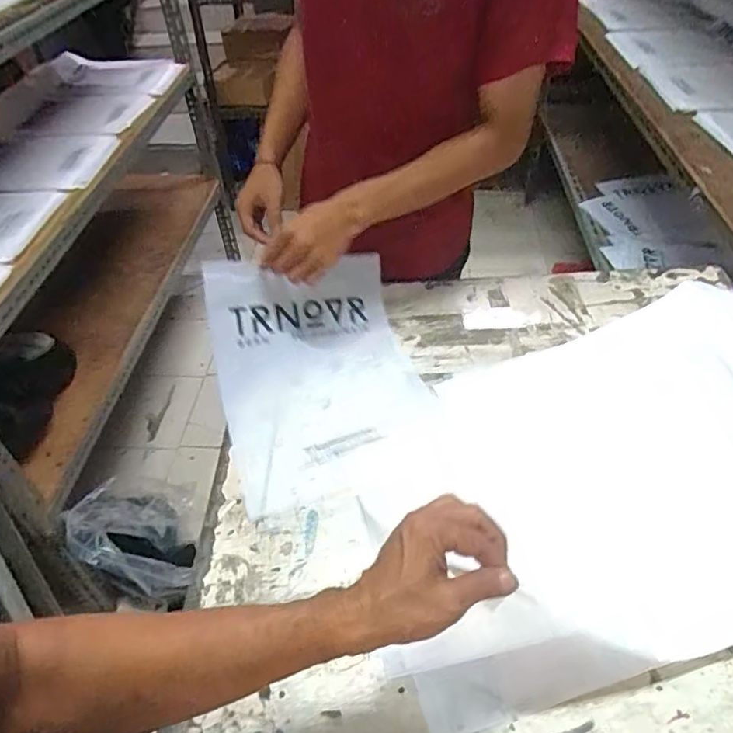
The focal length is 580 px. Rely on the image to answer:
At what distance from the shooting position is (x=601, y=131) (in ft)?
5.417

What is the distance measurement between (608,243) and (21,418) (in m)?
1.455

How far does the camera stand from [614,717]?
468mm

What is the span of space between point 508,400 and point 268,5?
2.176 m

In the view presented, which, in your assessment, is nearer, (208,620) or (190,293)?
(208,620)

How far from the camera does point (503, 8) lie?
0.827 meters

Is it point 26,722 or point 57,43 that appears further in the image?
point 57,43

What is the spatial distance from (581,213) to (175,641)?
1576 mm

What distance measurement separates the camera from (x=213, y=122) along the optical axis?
207.7cm

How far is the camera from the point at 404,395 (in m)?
0.731

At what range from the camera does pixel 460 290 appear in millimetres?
874

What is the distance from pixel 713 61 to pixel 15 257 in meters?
1.487

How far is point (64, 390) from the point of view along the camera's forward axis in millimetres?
1291

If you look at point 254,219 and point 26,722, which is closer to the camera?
point 26,722

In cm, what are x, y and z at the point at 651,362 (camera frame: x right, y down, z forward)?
(34.9, -0.5, 70.7)

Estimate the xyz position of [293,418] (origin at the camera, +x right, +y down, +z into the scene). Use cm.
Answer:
(-9.0, 6.4, 71.2)

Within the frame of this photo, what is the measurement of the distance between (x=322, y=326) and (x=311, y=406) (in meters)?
0.132

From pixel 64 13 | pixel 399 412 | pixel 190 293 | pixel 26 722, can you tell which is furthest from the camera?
pixel 190 293

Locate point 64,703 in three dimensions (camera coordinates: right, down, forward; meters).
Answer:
(-0.179, 0.199, 0.341)

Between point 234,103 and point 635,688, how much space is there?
2407 mm

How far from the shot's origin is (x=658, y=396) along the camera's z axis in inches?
26.52

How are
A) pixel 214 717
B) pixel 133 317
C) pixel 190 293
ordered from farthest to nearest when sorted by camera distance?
pixel 190 293, pixel 133 317, pixel 214 717

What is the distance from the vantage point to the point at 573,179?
69.55 inches
